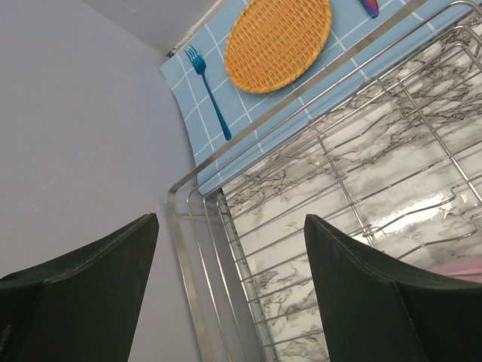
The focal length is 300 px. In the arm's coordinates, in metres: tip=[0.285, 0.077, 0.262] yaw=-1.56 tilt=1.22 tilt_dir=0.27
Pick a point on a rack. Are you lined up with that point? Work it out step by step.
Rack: pixel (384, 165)
Where the gripper would land if lowered straight down: (359, 245)
Offset right in the image ≈ 0.039 m
Offset up in the image ≈ 0.090 m
Image right, in the arm's axes = (cos(yaw), sin(yaw)) = (cos(-1.56), sin(-1.56)) = (0.011, -1.000)
Image up, in the arm's axes = (-sin(yaw), cos(yaw)) = (1.000, 0.011)
Move = offset right × image right + offset up × image up = 0.039 × (0.011, -1.000) + 0.090 × (1.000, 0.011) = (0.090, -0.038) m
New position = tip + move = (0.285, 0.077) + (0.090, -0.038) = (0.375, 0.039) m
Distance to move = √(0.090² + (-0.038)²) = 0.098 m
Lined up (within 0.02 m)? 0.098 ≥ 0.02, so no
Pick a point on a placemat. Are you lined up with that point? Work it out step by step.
Placemat: pixel (242, 107)
Where the gripper would land if lowered straight down: (359, 245)
Offset right in the image ≈ -0.156 m
Offset up in the image ≈ 0.224 m
Image right, in the arm's axes = (cos(yaw), sin(yaw)) = (cos(-1.56), sin(-1.56)) = (0.011, -1.000)
Image up, in the arm's axes = (-sin(yaw), cos(yaw)) = (1.000, 0.011)
Move = offset right × image right + offset up × image up = -0.156 × (0.011, -1.000) + 0.224 × (1.000, 0.011) = (0.222, 0.158) m
New position = tip + move = (0.285, 0.077) + (0.222, 0.158) = (0.507, 0.235) m
Distance to move = √(0.222² + 0.158²) = 0.272 m
Lined up (within 0.02 m)? 0.272 ≥ 0.02, so no
